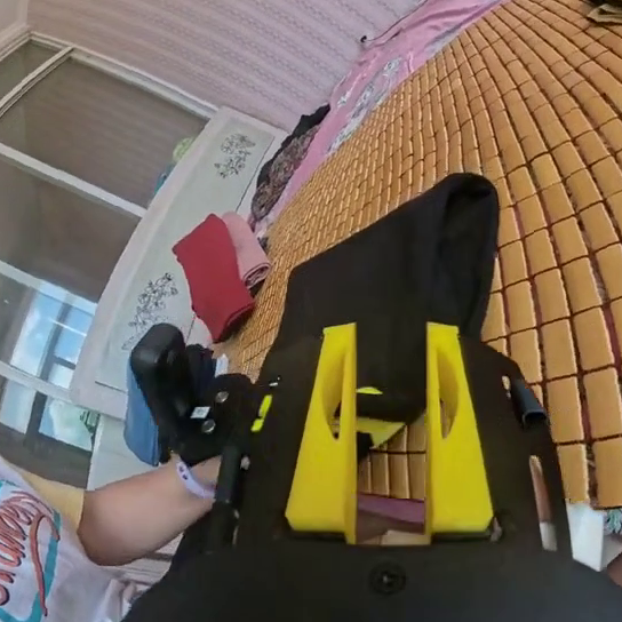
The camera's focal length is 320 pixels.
Query: From where this photo was taken, how far away is pixel (175, 87) (m)? Number only.
Result: 1.73
Query: Tell me the distance from the camera to pixel (233, 178). Give it in m. Number only.
Result: 1.67
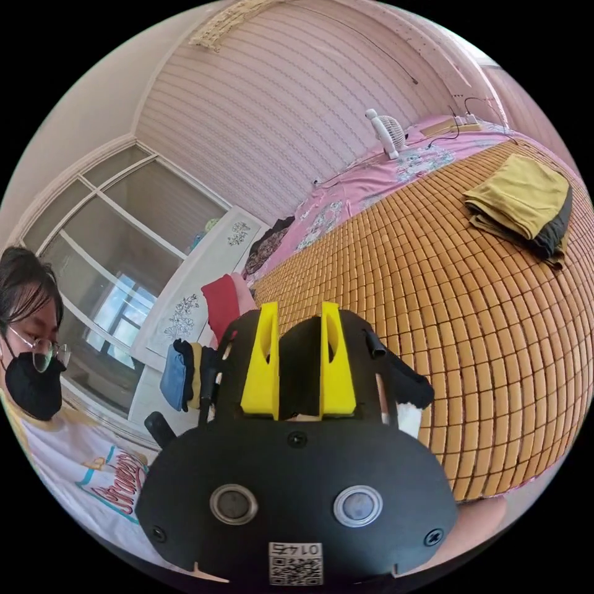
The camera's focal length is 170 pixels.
Query: From where this photo was taken, how far away is pixel (416, 261) (m)? Number only.
Result: 0.32
Query: Tell me the distance from the camera to pixel (359, 284). Give it in m. Number only.
Result: 0.43
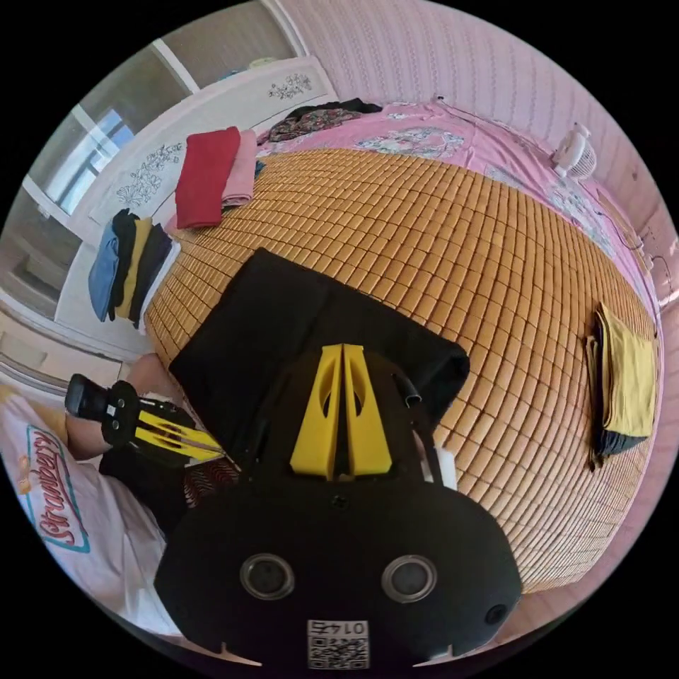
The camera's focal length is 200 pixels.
Query: From where this photo was taken, how far away is pixel (361, 257) (m)? Number only.
Result: 0.30
Query: Tell me the distance from the camera to pixel (362, 286). Give it in m. Number only.
Result: 0.29
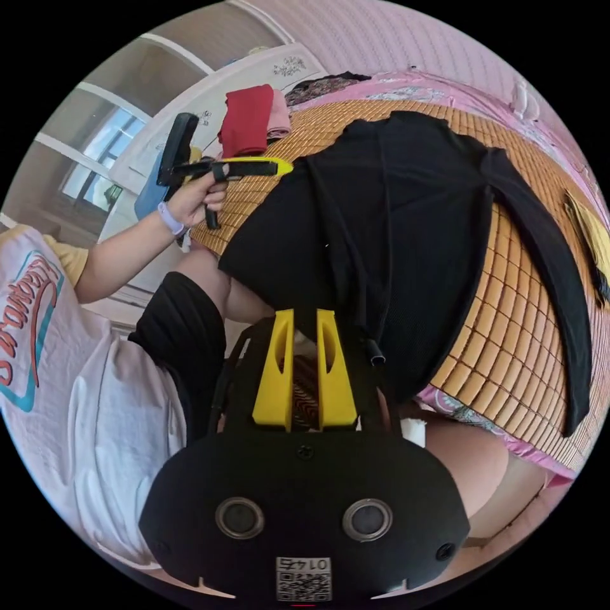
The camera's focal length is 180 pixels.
Query: From where this photo was taken, how far away is pixel (222, 251) (m)? Number only.
Result: 0.39
Query: Tell me the distance from the camera to pixel (314, 284). Give it in m. Number only.
Result: 0.25
